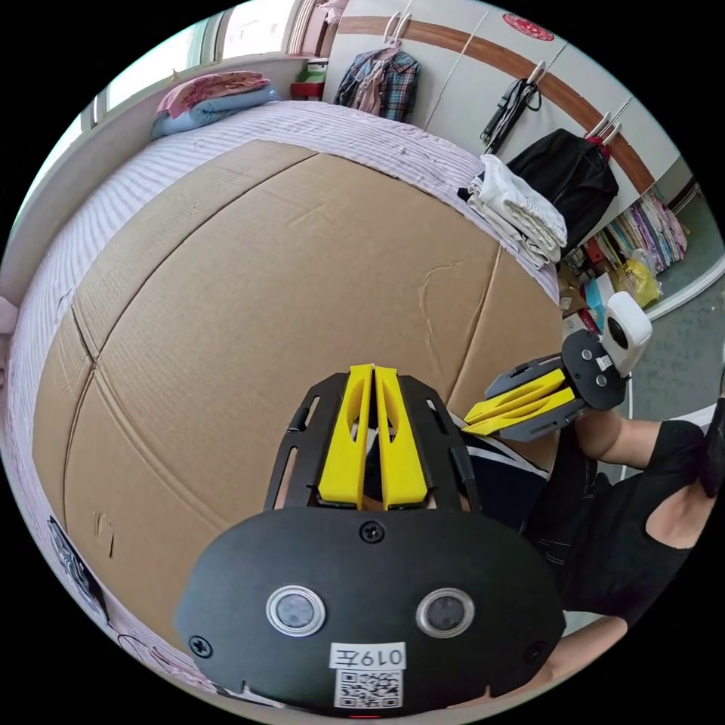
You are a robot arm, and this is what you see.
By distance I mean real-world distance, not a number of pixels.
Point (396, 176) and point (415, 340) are 46 cm apart.
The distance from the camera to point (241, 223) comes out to 30 cm.
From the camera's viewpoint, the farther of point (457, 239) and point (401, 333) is point (457, 239).
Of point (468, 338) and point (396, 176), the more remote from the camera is point (396, 176).
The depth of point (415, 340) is 30 cm.
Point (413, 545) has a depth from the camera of 4 cm.
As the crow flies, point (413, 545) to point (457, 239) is 50 cm.
